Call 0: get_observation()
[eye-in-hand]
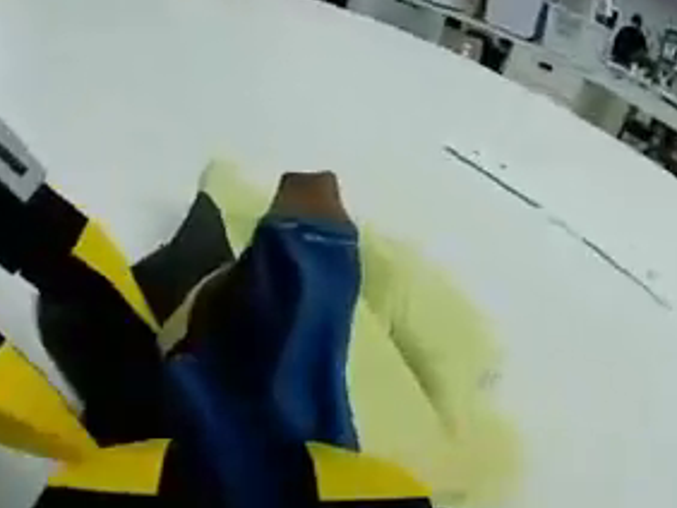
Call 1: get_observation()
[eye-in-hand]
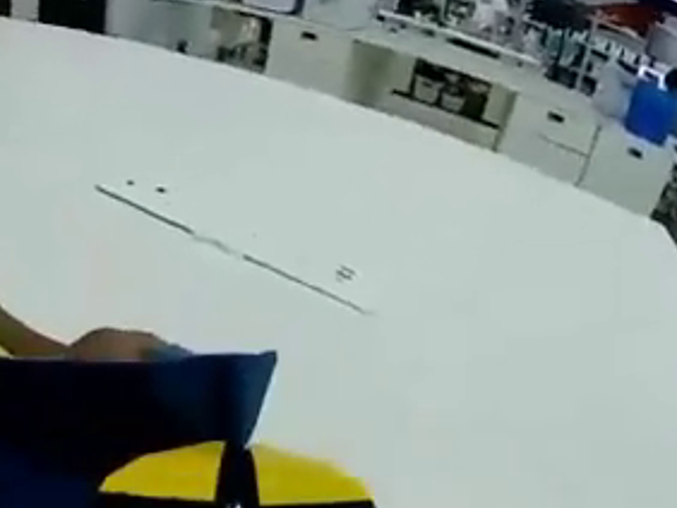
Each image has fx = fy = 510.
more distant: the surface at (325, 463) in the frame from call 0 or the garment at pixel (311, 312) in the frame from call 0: garment at pixel (311, 312) in the frame from call 0
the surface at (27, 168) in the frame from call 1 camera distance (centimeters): 44.8
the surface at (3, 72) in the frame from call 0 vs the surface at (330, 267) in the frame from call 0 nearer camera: surface at (330, 267) in the frame from call 0
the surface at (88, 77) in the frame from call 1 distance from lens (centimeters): 75.8
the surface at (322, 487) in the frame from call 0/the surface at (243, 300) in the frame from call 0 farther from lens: surface at (243, 300) in the frame from call 0
